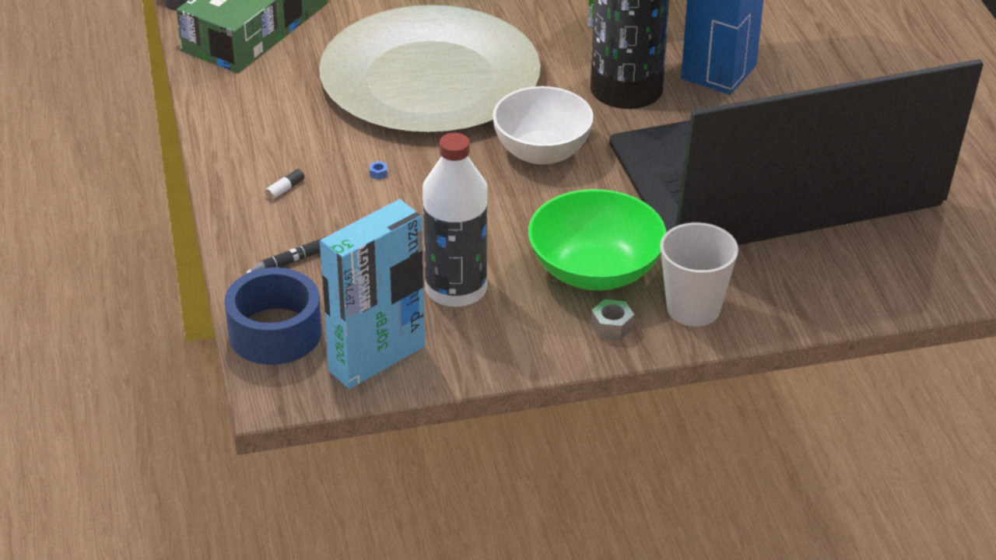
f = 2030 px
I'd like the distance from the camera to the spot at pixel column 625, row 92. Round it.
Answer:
2.4 m.
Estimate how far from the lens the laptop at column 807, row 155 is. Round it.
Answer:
2.2 m.
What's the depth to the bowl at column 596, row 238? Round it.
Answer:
2.2 m.
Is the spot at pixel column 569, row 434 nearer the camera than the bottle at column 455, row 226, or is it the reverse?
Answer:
The bottle at column 455, row 226.
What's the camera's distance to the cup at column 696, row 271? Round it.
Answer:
2.1 m.
